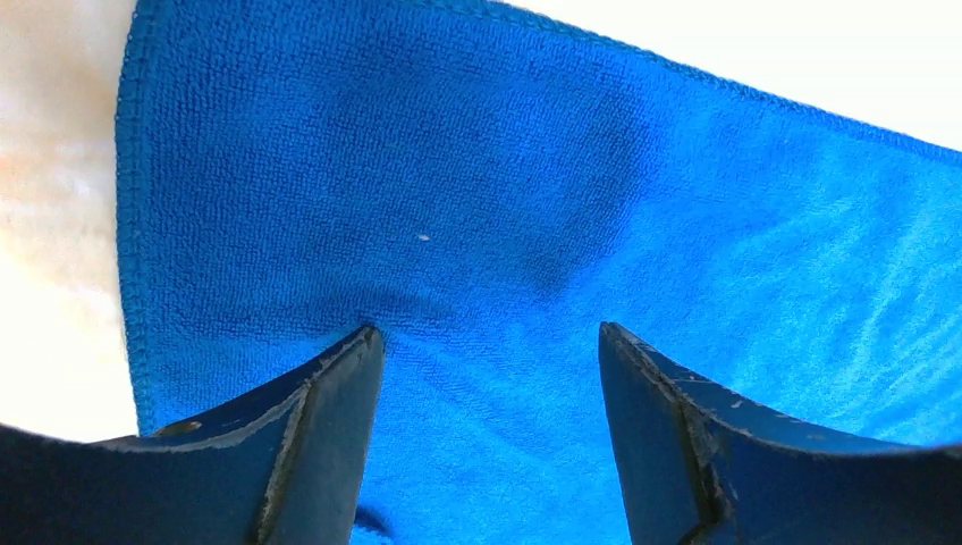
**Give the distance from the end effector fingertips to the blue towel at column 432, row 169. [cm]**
5.2

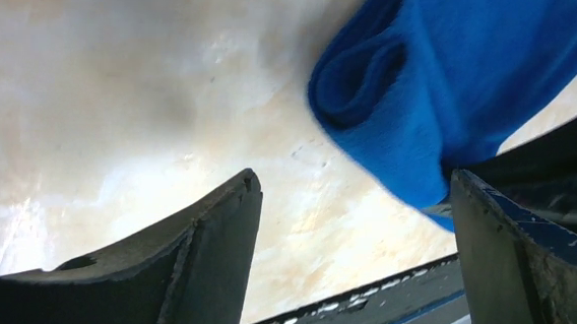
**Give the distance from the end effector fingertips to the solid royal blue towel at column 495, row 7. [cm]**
11.8

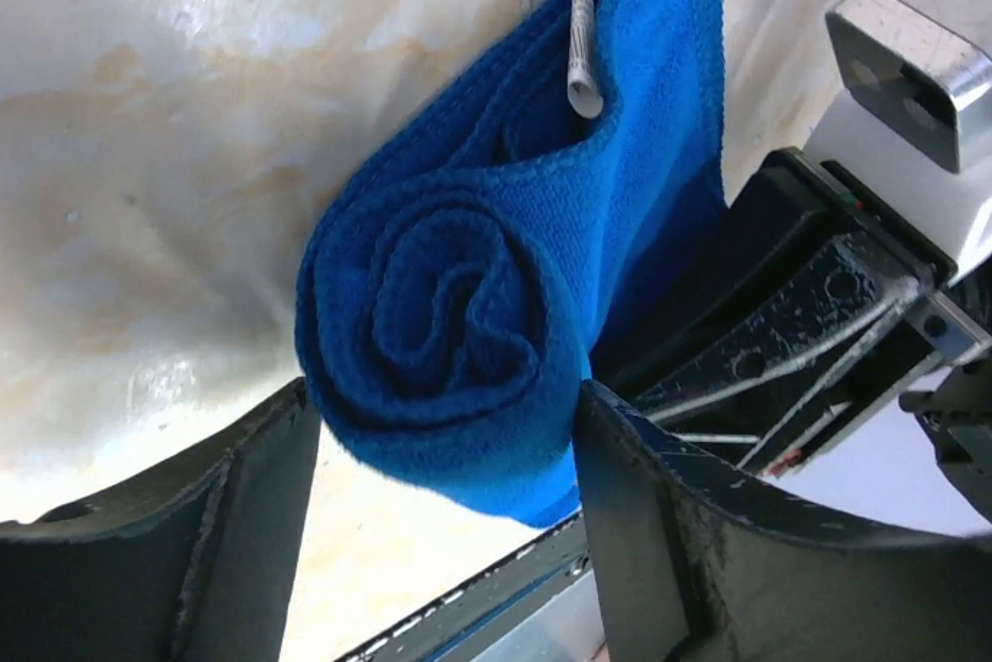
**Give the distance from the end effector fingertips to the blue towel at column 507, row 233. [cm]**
4.3

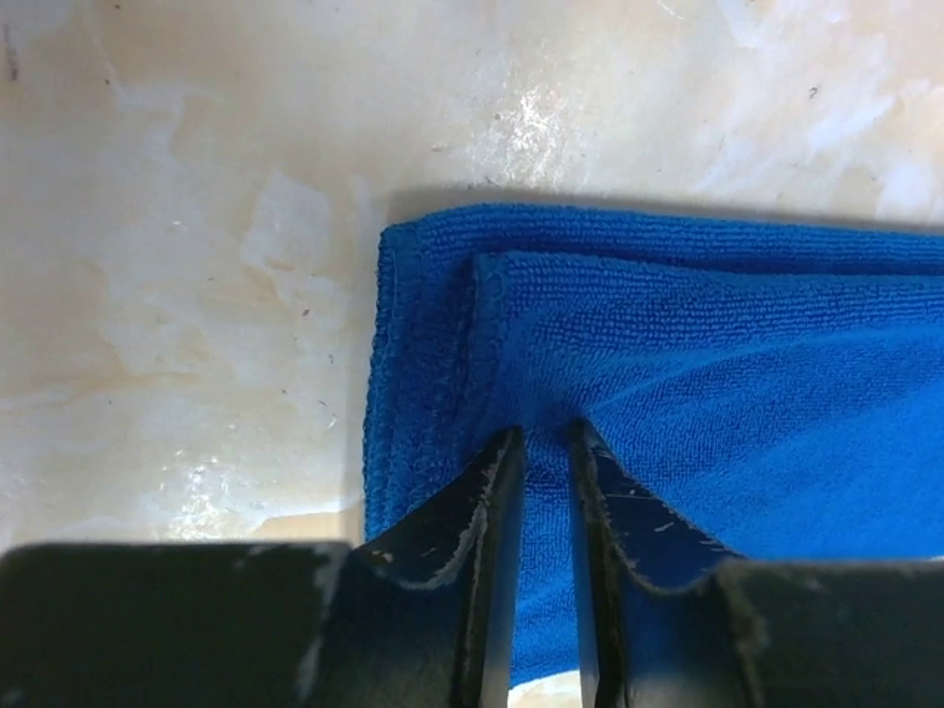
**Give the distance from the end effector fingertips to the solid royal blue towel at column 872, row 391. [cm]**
10.7

